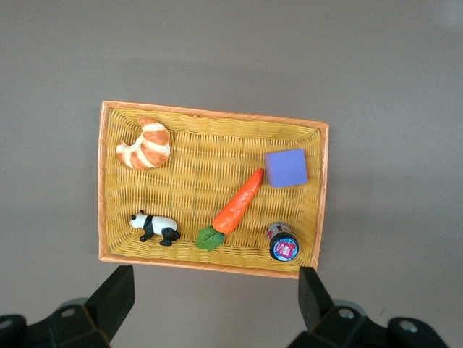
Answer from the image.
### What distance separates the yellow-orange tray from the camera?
I'd estimate 19.7 in.

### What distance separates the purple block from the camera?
I'd estimate 19.0 in.

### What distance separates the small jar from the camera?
I'd estimate 18.6 in.

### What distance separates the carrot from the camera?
I'd estimate 20.4 in.

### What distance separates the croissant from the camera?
I'd estimate 19.4 in.

